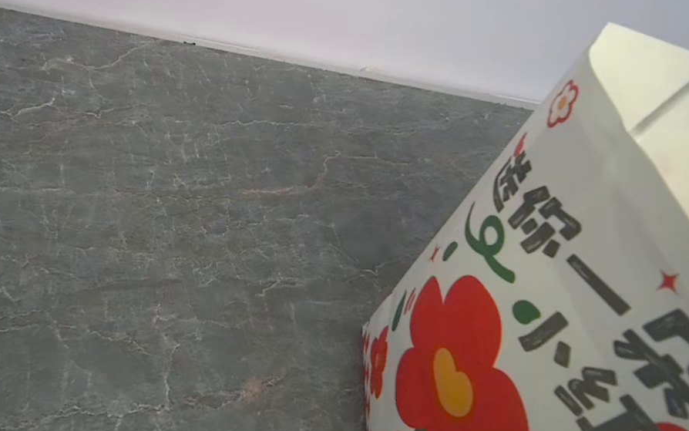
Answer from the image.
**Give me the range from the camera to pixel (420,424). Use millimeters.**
302

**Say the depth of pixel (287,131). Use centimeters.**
53.7

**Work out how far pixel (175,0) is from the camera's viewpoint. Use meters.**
0.555

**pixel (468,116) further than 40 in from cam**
No

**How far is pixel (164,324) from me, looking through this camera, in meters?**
0.372

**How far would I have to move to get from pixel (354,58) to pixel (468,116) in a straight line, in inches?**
5.7

